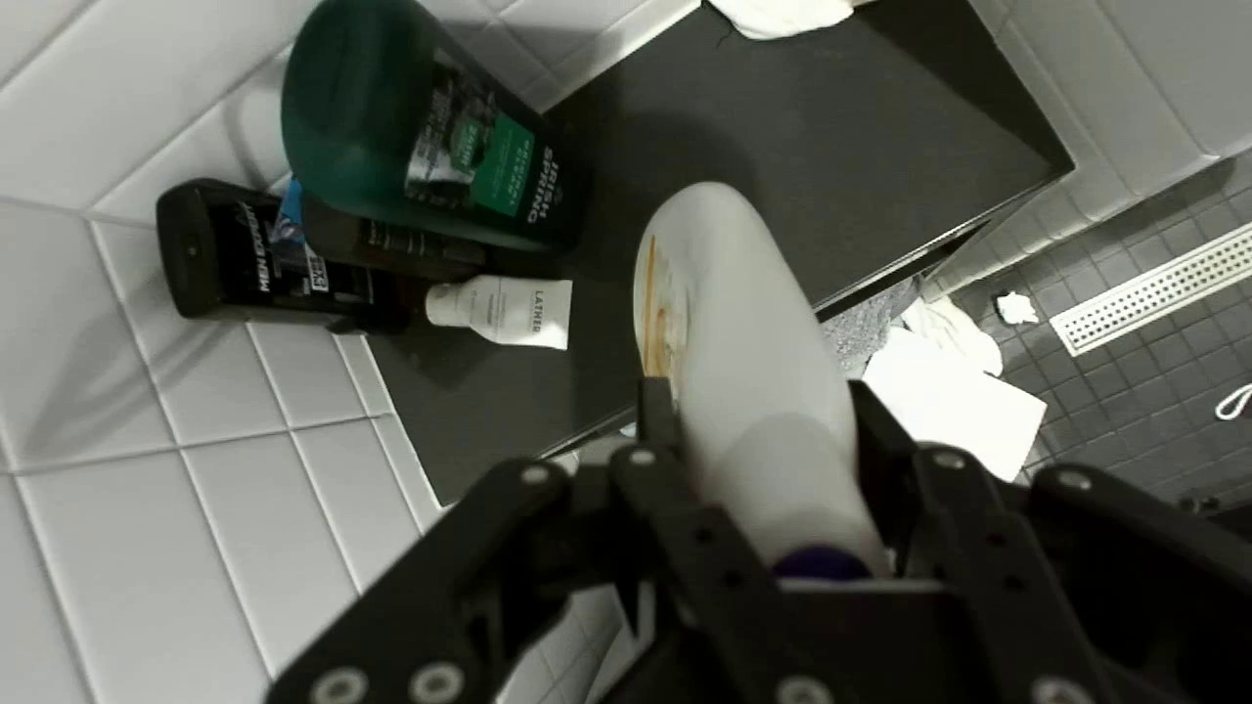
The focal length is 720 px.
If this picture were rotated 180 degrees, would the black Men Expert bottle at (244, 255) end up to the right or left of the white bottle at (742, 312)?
Right.

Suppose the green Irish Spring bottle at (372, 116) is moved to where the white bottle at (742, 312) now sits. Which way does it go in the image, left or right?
Right.

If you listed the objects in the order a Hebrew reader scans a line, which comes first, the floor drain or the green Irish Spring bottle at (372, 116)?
The floor drain.

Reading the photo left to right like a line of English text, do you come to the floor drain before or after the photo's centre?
After.

